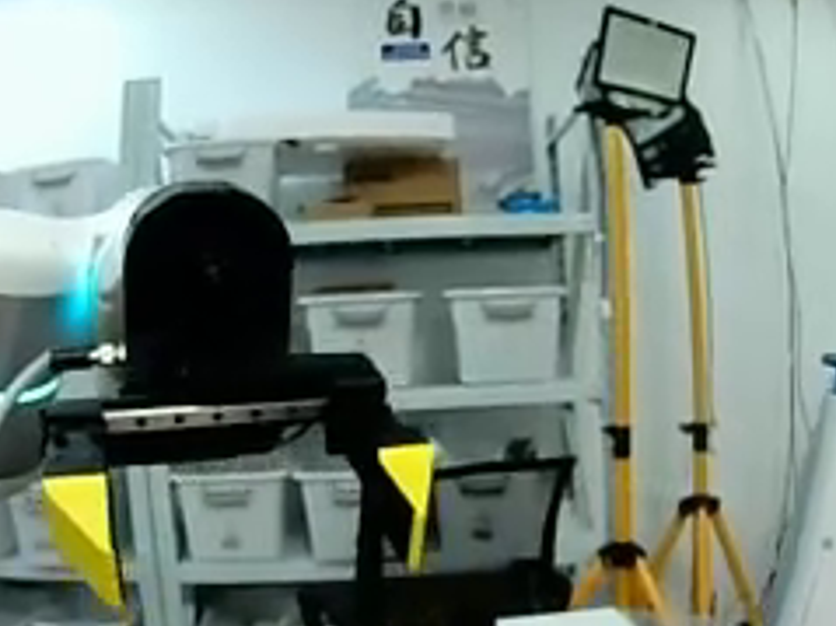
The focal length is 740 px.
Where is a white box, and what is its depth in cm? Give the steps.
Position in the image: (501, 323)
Opposite edges: (456, 335), (561, 335)
Span in pixels = 561 - 456 = 105 px
Real span: about 26.1 cm
Depth = focal length * real span / span in pixels = 740 * 26.1 / 105 = 183.9 cm
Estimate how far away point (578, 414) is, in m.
2.115
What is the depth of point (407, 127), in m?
1.850
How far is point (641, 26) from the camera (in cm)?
153.4
